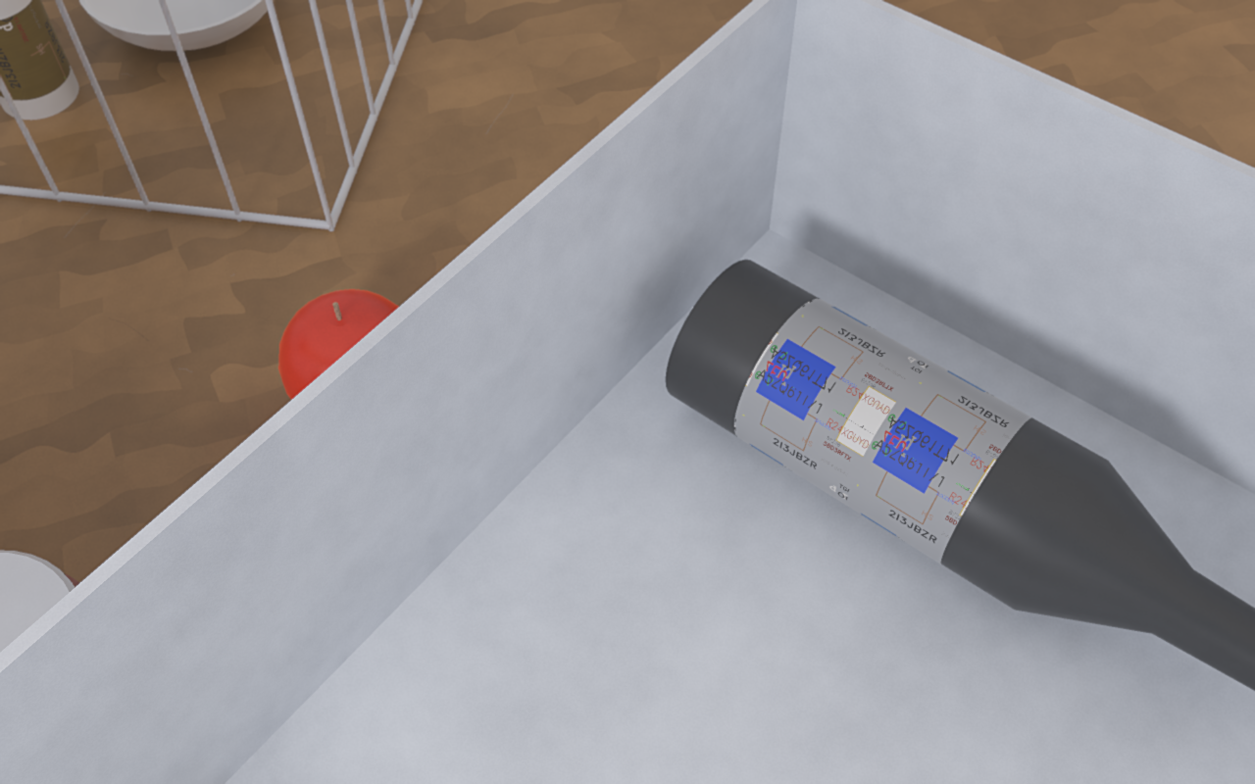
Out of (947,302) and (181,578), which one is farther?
(947,302)

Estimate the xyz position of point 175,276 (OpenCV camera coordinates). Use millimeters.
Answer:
(-246, -63, 700)

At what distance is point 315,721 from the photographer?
1.798 ft

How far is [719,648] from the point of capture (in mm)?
567

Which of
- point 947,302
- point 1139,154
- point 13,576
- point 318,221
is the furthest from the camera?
point 318,221

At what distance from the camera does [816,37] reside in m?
0.599

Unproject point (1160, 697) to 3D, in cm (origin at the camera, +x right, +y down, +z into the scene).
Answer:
(22.9, 13.1, 55.3)

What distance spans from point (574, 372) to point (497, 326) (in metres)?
0.089

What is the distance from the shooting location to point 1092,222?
567 millimetres

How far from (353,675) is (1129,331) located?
0.384 meters

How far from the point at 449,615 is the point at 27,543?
205 millimetres

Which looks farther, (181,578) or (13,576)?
(13,576)

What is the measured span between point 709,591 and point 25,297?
1.320 feet

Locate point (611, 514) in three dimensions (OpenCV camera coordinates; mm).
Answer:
(-8, 58, 607)

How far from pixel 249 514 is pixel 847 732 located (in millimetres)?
265

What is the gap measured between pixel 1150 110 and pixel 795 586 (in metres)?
0.400

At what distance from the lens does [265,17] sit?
83.1 centimetres

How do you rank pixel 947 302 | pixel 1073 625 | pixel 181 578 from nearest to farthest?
1. pixel 181 578
2. pixel 1073 625
3. pixel 947 302

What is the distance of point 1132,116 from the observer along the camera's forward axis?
52.3 centimetres

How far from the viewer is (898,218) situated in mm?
643

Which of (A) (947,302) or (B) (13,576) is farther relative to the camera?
(A) (947,302)

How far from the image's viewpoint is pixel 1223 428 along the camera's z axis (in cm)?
59.8

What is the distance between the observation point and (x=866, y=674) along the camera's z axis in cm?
55.9
